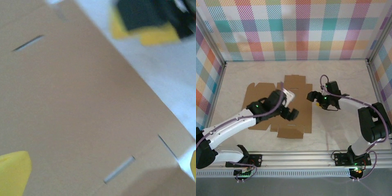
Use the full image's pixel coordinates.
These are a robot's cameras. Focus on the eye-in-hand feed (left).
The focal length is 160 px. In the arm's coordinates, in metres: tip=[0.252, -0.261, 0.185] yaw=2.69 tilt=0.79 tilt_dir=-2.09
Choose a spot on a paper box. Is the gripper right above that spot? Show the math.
Paper box: at (62, 102)
Spot straight below the gripper: (102, 155)
Gap right in the picture ≈ -0.069 m
Gap up in the picture ≈ 0.087 m
Picture right, in the arm's axes = (cos(yaw), sin(yaw)) = (cos(2.69), sin(2.69)) = (-0.900, 0.436)
Picture up, in the arm's axes = (-sin(yaw), cos(yaw)) = (-0.436, -0.900)
Move = gap right × picture right + gap up × picture up = -0.069 × (-0.900, 0.436) + 0.087 × (-0.436, -0.900) = (0.024, -0.108) m
Target = tip + move = (0.252, -0.261) + (0.024, -0.108) = (0.276, -0.369) m
Length of the move = √(0.024² + (-0.108)²) = 0.111 m
Lined up (within 0.02 m)? 0.111 ≥ 0.02, so no
